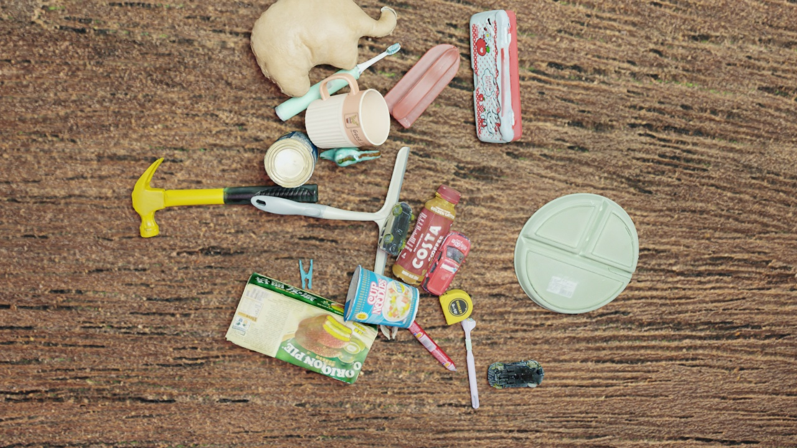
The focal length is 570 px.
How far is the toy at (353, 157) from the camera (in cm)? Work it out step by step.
Endpoints: (319, 156), (380, 156)
True size ≈ 9.7 cm
Size in pixels = 380 − 319 = 61 px
Depth = focal length × true size / size in pixels = 570 × 9.7 / 61 = 90.6 cm
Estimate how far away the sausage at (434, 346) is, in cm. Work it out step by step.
Endpoints: (411, 323), (455, 371)
True size ≈ 11.8 cm
Size in pixels = √((455 − 411)² + (371 − 323)²) = 65 px
Depth = focal length × true size / size in pixels = 570 × 11.8 / 65 = 103.5 cm
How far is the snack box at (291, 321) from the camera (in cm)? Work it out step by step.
Endpoints: (236, 307), (367, 355)
True size ≈ 24.3 cm
Size in pixels = √((367 − 236)² + (355 − 307)²) = 140 px
Depth = focal length × true size / size in pixels = 570 × 24.3 / 140 = 98.9 cm
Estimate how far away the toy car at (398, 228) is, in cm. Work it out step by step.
Endpoints: (407, 203), (386, 252)
True size ≈ 9.0 cm
Size in pixels = √((407 − 386)² + (252 − 203)²) = 53 px
Depth = focal length × true size / size in pixels = 570 × 9.0 / 53 = 96.8 cm
